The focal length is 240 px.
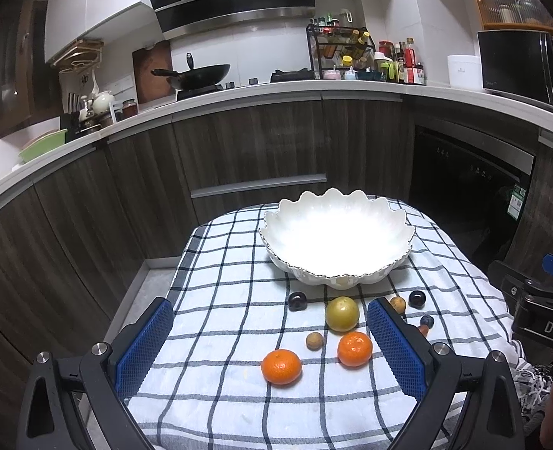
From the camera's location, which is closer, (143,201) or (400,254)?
(400,254)

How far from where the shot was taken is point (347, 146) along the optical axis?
894mm

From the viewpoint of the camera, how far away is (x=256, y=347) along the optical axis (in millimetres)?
286

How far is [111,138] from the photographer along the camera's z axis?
2.622 ft

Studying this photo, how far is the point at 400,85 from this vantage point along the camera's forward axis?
2.390 ft

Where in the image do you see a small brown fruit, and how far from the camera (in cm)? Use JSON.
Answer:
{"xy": [314, 340], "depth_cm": 27.0}

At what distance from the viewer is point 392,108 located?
2.641 feet

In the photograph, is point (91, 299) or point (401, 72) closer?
point (91, 299)

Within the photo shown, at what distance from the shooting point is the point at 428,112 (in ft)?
2.24

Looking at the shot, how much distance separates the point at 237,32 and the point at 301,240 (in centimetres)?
131.7

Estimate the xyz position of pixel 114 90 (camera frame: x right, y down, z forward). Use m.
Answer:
(-1.068, -0.911, 1.106)

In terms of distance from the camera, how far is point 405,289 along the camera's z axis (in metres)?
0.34

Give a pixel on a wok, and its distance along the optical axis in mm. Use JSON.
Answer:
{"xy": [196, 74], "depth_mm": 863}

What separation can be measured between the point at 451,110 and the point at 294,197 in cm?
72.6

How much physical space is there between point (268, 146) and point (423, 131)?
632 mm

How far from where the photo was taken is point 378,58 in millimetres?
912

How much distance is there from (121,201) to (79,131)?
647mm

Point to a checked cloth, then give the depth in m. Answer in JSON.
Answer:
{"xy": [235, 412], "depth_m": 0.203}

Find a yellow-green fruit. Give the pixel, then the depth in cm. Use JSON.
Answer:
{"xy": [342, 313], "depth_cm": 27.9}

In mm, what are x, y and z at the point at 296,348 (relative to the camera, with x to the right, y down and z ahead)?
(27, 161, 278)

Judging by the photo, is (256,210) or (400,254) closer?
(400,254)

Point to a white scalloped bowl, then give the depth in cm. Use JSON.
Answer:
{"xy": [334, 236], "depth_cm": 48.6}
